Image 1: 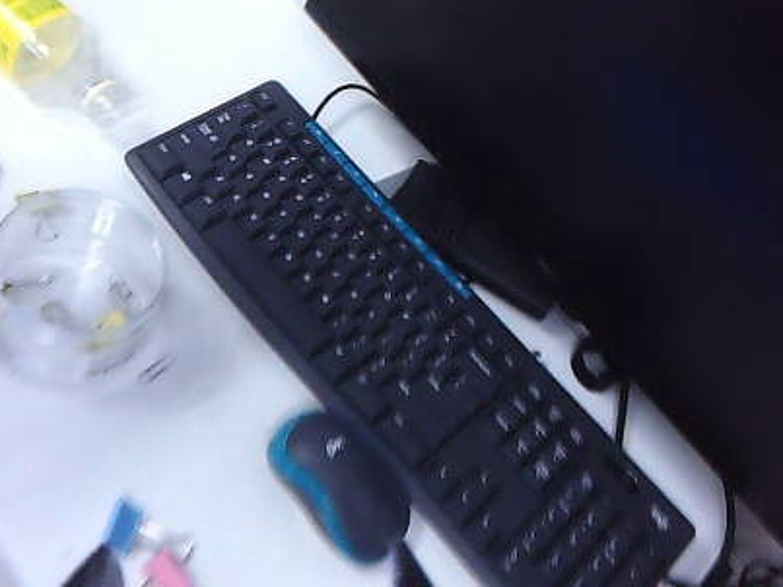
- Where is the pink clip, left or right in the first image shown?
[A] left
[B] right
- [A] left
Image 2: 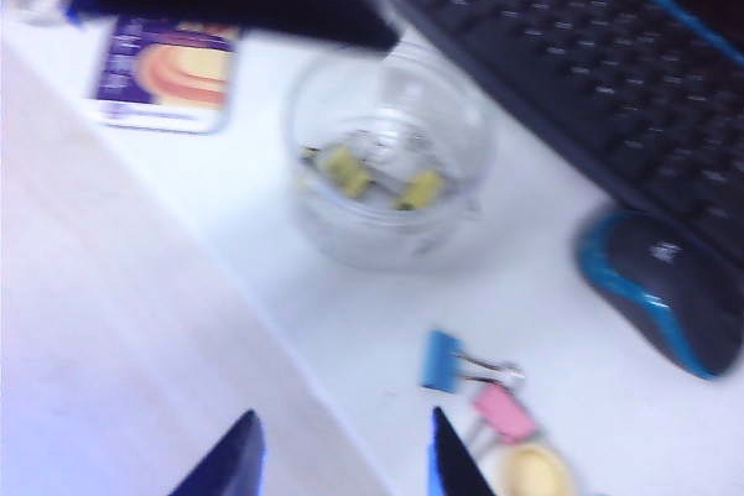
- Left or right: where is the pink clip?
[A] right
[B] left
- [A] right
